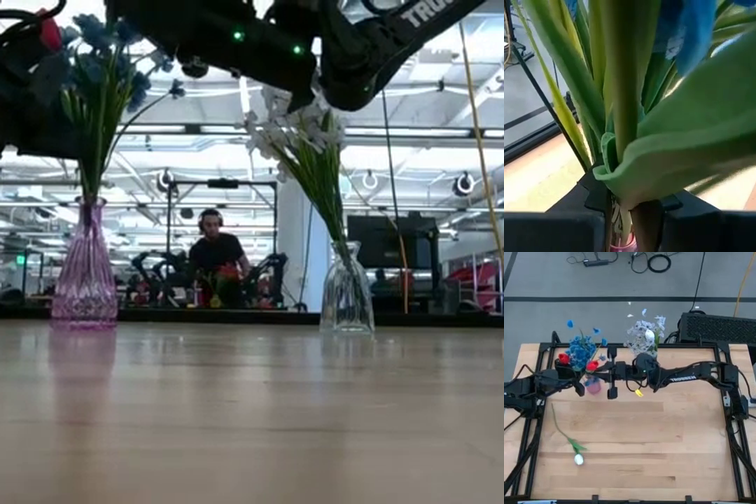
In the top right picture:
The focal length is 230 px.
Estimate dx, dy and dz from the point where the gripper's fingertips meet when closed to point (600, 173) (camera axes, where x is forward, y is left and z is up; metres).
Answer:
(-0.028, 0.004, 0.003)

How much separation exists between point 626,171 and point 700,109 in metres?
0.028

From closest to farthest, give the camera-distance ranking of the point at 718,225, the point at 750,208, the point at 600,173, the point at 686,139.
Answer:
the point at 718,225 < the point at 686,139 < the point at 600,173 < the point at 750,208

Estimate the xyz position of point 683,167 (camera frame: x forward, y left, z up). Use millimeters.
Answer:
(60, -13, -11)

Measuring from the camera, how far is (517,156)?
345 mm

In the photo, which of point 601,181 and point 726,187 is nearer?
point 601,181

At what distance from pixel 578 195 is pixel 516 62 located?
2.907 metres

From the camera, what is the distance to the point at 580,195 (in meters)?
0.065

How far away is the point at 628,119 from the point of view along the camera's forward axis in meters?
0.069

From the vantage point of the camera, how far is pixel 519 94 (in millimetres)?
2038

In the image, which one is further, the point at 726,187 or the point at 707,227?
the point at 726,187

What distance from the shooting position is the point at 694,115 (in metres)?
0.058

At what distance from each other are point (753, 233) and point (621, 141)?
0.142 feet

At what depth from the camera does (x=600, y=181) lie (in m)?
0.075

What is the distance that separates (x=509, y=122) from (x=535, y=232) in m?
1.924

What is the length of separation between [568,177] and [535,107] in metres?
1.755

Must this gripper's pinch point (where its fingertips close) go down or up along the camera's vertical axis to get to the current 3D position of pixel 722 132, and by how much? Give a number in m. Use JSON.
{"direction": "up", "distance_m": 0.019}

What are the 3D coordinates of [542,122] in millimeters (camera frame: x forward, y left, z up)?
(1747, 707, 26)

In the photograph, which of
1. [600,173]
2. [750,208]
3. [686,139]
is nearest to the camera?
[686,139]

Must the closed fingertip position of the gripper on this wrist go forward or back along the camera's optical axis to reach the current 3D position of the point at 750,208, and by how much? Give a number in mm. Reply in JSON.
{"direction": "forward", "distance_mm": 233}

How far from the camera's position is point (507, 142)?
1.523 m

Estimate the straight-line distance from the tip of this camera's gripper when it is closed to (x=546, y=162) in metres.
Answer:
0.275

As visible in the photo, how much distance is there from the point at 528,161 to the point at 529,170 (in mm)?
20

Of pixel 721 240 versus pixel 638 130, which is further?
pixel 638 130

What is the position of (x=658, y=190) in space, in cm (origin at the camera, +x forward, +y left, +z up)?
(6.7, -0.8, -1.9)

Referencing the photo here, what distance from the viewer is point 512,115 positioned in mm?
1775

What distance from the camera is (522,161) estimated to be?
1.126 ft
